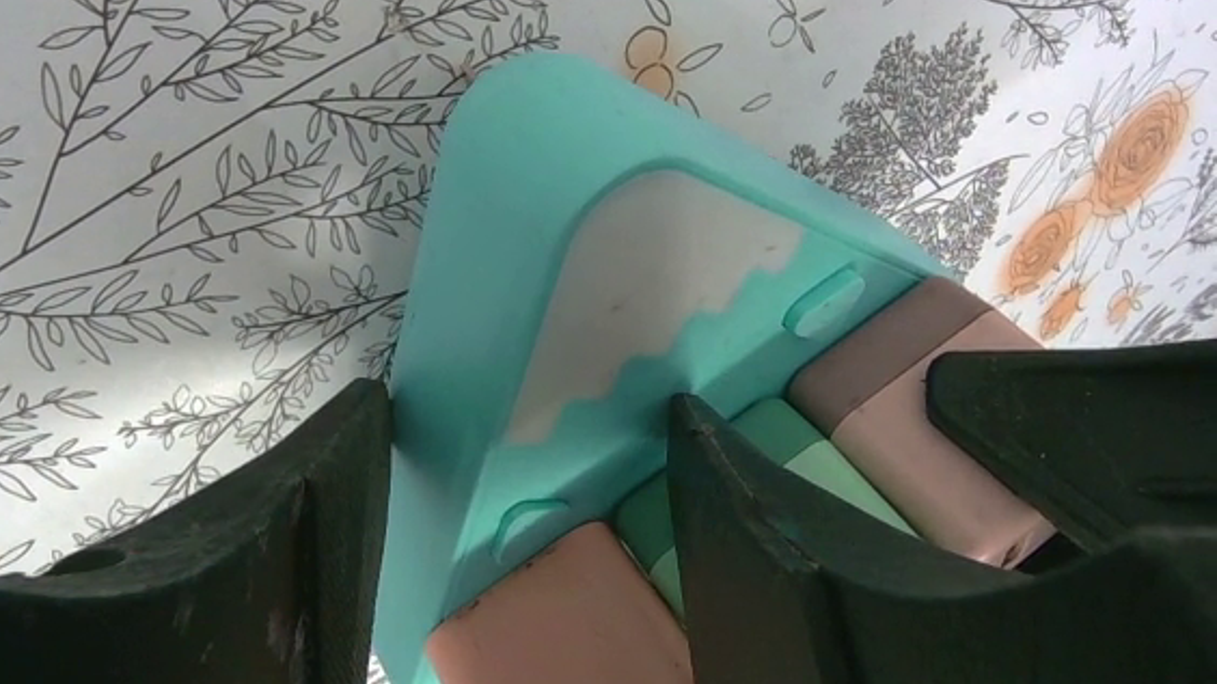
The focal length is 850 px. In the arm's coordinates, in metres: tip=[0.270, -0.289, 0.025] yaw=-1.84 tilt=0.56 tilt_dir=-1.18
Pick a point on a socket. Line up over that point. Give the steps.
Socket: pixel (527, 210)
Where the gripper would land: (525, 403)
Gap right in the image ≈ -0.009 m
Gap up in the image ≈ 0.047 m
Image right, in the arm's axes = (cos(yaw), sin(yaw)) = (cos(-1.84), sin(-1.84)) = (-0.266, -0.964)
Image up, in the arm's axes = (-sin(yaw), cos(yaw)) = (0.964, -0.266)
Move = gap right * image right + gap up * image up = -0.009 * (-0.266, -0.964) + 0.047 * (0.964, -0.266) = (0.048, -0.004) m
New position = tip + move = (0.270, -0.289) + (0.048, -0.004) = (0.318, -0.293) m
Length of the move = sqrt(0.048^2 + (-0.004)^2) = 0.048 m
Lined up before the move (within 0.02 m)? 0.048 >= 0.02, so no
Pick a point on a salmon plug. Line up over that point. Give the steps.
Salmon plug: pixel (559, 663)
Where the gripper would land: (525, 403)
Gap right in the image ≈ -0.007 m (measured in the arm's xy plane; from this camera angle, the point appears right of the landing spot)
Gap up in the image ≈ -0.033 m
Image right, in the arm's axes = (cos(yaw), sin(yaw)) = (cos(-1.84), sin(-1.84)) = (-0.266, -0.964)
Image up, in the arm's axes = (-sin(yaw), cos(yaw)) = (0.964, -0.266)
Move = gap right * image right + gap up * image up = -0.007 * (-0.266, -0.964) + (-0.033) * (0.964, -0.266) = (-0.030, 0.016) m
New position = tip + move = (0.270, -0.289) + (-0.030, 0.016) = (0.240, -0.273) m
Length of the move = sqrt((-0.030)^2 + 0.016^2) = 0.034 m
Lined up before the move (within 0.02 m)? 0.034 >= 0.02, so no
